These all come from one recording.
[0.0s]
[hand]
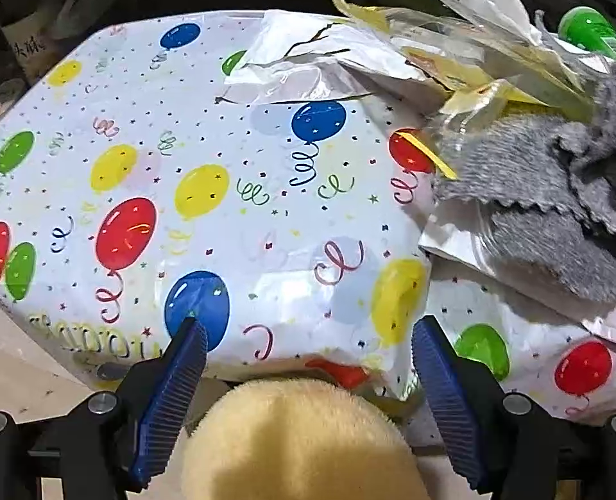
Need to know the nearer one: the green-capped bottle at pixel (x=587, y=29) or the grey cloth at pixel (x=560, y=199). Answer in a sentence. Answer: The nearer to the camera, of the green-capped bottle at pixel (x=587, y=29) and the grey cloth at pixel (x=560, y=199), is the grey cloth.
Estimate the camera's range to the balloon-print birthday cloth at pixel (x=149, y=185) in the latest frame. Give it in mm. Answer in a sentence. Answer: The distance between the lens and the balloon-print birthday cloth at pixel (x=149, y=185) in the latest frame is 249 mm.
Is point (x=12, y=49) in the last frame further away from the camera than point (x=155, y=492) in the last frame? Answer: Yes.
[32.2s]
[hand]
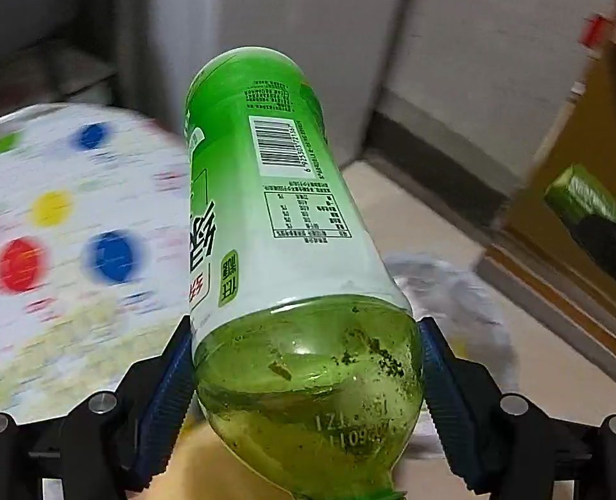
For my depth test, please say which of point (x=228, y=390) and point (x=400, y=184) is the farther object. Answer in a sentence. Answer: Between point (x=228, y=390) and point (x=400, y=184), the object deeper in the scene is point (x=400, y=184).
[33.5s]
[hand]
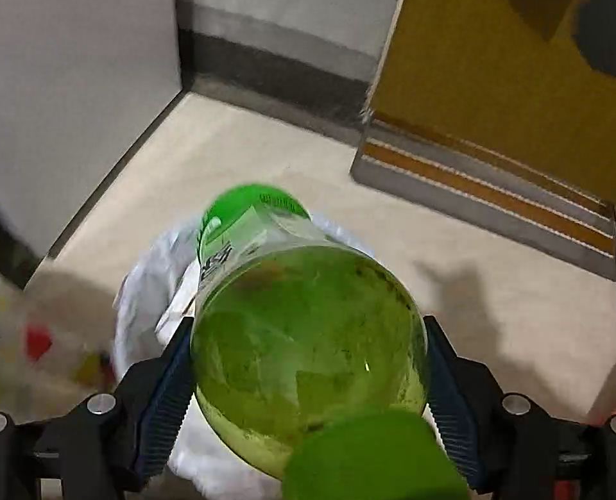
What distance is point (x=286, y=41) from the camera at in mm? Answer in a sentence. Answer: Point (x=286, y=41) appears at a camera distance of 753 mm.
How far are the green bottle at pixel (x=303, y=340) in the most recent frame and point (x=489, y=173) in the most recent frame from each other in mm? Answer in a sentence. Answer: The distance from the green bottle at pixel (x=303, y=340) in the most recent frame to point (x=489, y=173) in the most recent frame is 875 mm.
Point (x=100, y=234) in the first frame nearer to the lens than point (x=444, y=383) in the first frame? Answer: No.
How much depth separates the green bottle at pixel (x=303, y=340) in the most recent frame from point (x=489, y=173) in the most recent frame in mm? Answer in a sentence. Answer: With the green bottle at pixel (x=303, y=340) in the most recent frame set to zero depth, point (x=489, y=173) in the most recent frame sits at 742 mm.
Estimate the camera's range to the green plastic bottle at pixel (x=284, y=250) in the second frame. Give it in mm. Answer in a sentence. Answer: The z-distance from the camera to the green plastic bottle at pixel (x=284, y=250) in the second frame is 101 mm.
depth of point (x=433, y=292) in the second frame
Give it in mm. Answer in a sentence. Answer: Point (x=433, y=292) in the second frame is at a depth of 548 mm.
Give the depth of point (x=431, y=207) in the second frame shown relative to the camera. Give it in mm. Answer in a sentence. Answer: From where the picture was taken, point (x=431, y=207) in the second frame shown is about 1028 mm away.
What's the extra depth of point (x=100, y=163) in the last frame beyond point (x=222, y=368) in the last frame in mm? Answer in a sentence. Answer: Point (x=100, y=163) in the last frame is farther from the camera than point (x=222, y=368) in the last frame by 554 mm.
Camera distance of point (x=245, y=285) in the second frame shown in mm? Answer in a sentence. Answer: Point (x=245, y=285) in the second frame shown lies at roughly 97 mm from the camera.
